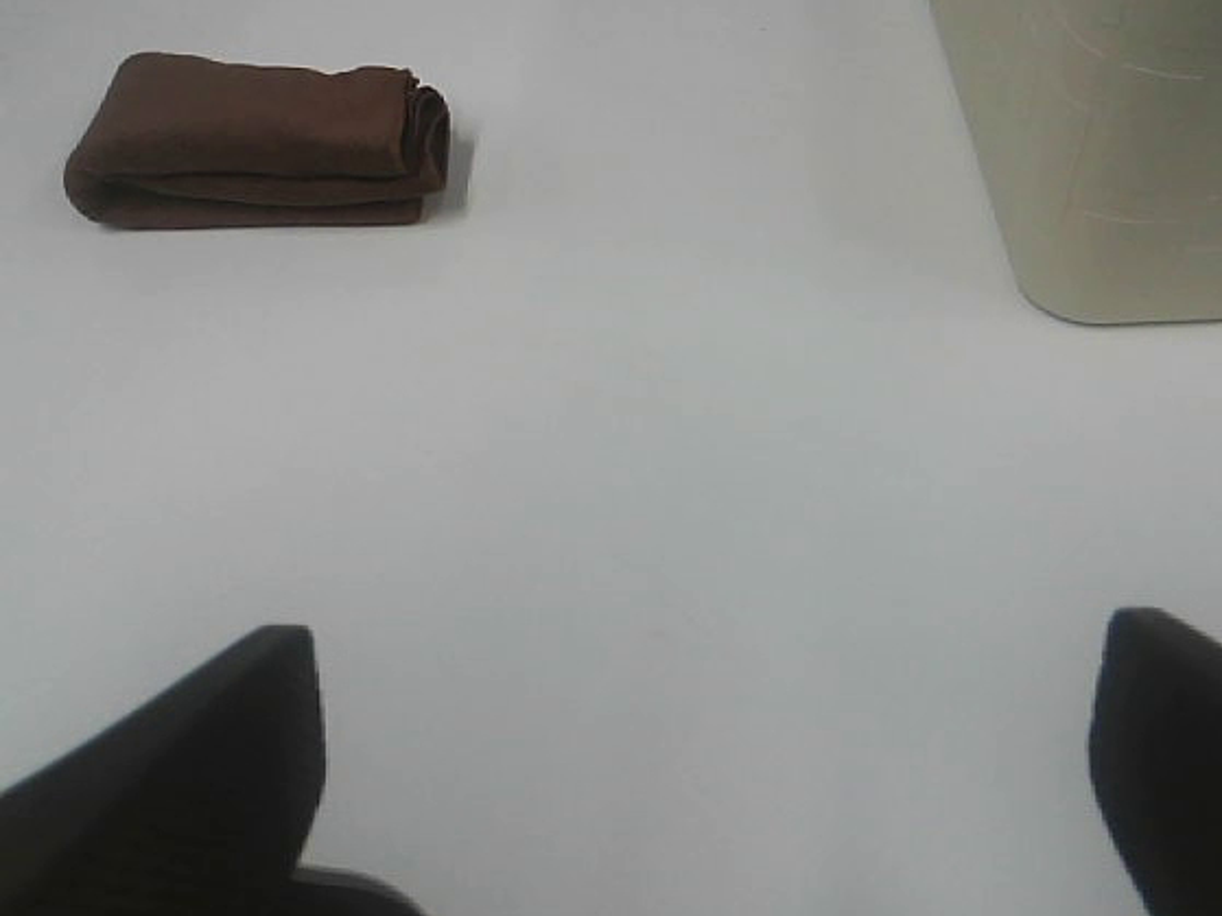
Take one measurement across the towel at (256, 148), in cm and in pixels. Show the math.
Physical size ~ 7.6 cm
Opposite edges: (256, 66), (256, 224)
Size in the image = 224 - 66 = 158 px
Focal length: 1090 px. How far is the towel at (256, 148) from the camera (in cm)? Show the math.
Depth = focal length * physical size / size in the image = 1090 * 7.6 / 158 = 52.4 cm
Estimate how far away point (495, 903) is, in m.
0.328
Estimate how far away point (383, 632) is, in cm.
38.5
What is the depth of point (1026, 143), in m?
0.456
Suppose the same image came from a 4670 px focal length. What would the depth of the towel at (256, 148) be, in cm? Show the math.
Depth = focal length * physical size / size in the image = 4670 * 7.6 / 158 = 224.6 cm
